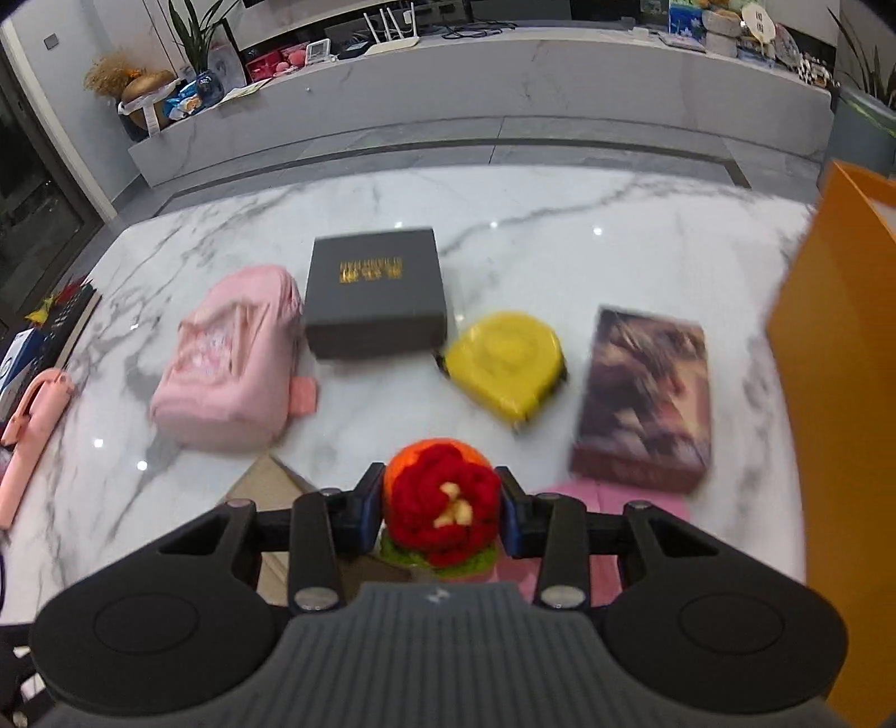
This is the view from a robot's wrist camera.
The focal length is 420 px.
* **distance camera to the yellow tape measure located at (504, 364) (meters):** 0.19
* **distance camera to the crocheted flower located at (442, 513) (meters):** 0.11
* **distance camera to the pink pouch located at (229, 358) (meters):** 0.20
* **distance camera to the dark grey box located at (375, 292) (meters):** 0.21
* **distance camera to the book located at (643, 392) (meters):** 0.15
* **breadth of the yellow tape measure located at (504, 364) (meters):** 0.05
